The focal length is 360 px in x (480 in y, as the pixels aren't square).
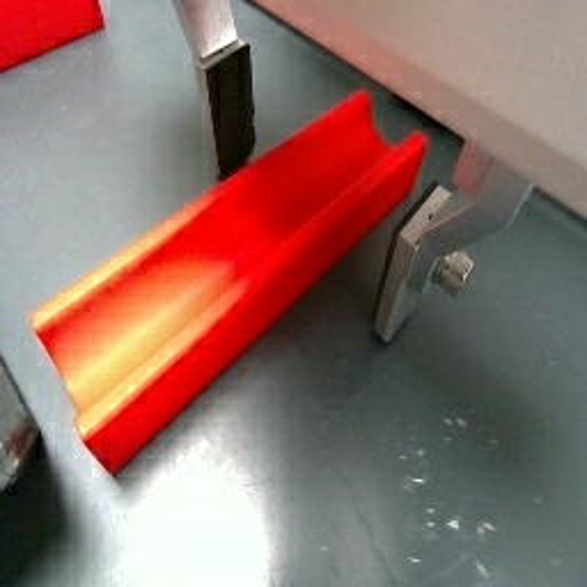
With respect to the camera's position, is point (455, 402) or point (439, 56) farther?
point (455, 402)

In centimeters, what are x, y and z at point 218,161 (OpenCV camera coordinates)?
(-3.2, -4.7, 16.9)

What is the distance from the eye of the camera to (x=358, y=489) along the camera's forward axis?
0.11 metres

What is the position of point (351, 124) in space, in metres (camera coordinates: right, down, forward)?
(0.030, -0.058, 0.162)

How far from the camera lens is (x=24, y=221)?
15.0cm

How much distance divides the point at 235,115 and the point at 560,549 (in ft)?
0.54

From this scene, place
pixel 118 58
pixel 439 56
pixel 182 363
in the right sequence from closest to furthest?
pixel 439 56, pixel 182 363, pixel 118 58

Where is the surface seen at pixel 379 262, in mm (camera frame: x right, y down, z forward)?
(39, -10, 149)

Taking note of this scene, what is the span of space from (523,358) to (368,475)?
71 mm

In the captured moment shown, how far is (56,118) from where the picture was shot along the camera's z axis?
7.25 inches

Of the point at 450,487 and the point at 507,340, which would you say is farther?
the point at 507,340

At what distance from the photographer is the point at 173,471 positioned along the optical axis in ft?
0.35

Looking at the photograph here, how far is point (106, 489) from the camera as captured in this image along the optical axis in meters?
0.10

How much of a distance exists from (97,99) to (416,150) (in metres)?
0.17

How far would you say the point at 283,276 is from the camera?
0.12 meters

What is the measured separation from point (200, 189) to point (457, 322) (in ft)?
0.39

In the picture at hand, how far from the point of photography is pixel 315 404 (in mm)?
119

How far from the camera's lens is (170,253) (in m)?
0.12

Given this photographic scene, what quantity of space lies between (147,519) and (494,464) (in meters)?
0.11

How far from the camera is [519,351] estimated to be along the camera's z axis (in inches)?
5.20

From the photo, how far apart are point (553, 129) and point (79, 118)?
20.4 cm

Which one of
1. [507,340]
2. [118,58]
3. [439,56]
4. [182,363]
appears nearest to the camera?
[439,56]

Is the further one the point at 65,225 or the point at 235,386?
the point at 65,225
